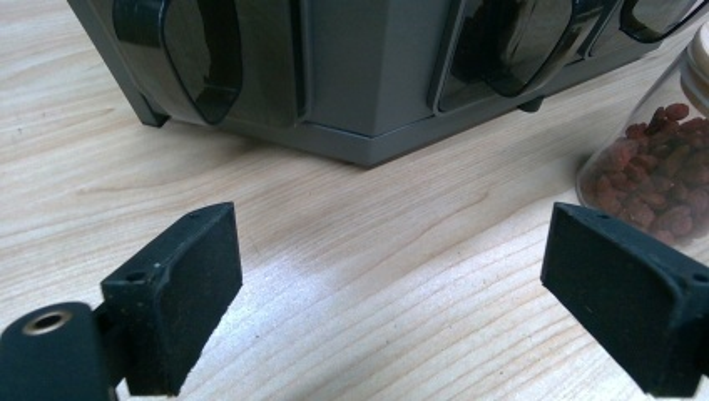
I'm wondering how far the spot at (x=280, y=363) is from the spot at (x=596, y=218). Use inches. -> 4.8 inches
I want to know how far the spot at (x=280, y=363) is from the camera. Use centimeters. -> About 14.4 centimeters.
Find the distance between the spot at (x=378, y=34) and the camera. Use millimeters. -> Around 129 millimeters.
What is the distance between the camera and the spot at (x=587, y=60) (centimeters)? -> 22.3 centimeters.
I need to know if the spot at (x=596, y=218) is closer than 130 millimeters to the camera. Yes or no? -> yes
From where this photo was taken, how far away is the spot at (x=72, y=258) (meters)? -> The depth is 0.164 meters.
